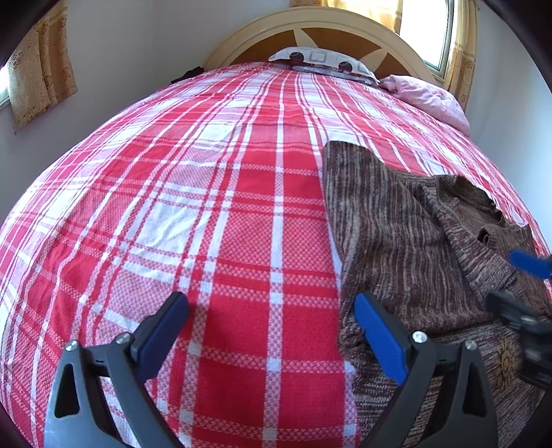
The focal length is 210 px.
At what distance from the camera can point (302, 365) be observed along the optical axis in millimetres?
91

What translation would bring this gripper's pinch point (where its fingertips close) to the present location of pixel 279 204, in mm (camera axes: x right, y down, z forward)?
(9, -59, 36)

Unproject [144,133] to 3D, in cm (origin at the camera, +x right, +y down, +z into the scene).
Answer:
(-18.7, -15.3, 25.0)

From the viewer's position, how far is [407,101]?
76.8 centimetres

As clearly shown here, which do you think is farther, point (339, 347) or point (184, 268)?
point (184, 268)

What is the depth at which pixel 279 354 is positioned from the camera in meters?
0.094

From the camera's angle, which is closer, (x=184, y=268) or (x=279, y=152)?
(x=184, y=268)

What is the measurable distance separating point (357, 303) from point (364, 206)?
7.7cm

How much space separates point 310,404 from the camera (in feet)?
0.251

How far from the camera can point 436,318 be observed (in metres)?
0.095

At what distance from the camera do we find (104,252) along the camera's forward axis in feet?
0.401

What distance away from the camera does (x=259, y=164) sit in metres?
0.201

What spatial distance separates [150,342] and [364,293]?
0.102 metres

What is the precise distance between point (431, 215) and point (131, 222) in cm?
26.4

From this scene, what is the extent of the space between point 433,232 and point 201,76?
0.968 metres

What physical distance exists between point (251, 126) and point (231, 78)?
550mm

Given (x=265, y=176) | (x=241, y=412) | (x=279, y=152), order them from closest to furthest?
(x=241, y=412) → (x=265, y=176) → (x=279, y=152)

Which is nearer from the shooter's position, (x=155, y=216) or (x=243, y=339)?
(x=243, y=339)

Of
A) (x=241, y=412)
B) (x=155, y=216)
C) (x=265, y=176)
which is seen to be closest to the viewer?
(x=241, y=412)

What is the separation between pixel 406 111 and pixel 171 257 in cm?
86.8

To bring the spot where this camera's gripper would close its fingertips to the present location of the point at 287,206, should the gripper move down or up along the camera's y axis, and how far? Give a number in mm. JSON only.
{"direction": "up", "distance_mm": 57}

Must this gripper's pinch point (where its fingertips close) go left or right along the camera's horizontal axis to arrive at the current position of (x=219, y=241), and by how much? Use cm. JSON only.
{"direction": "left", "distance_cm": 3.3}

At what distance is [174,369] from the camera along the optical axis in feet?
0.270

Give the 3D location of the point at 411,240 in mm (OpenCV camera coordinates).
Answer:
(107, 4, 133)

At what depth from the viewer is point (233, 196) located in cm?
16.9

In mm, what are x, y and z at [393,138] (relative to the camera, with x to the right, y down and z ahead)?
(214, -168, 291)

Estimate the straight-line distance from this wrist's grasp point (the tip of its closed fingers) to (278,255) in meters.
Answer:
0.023
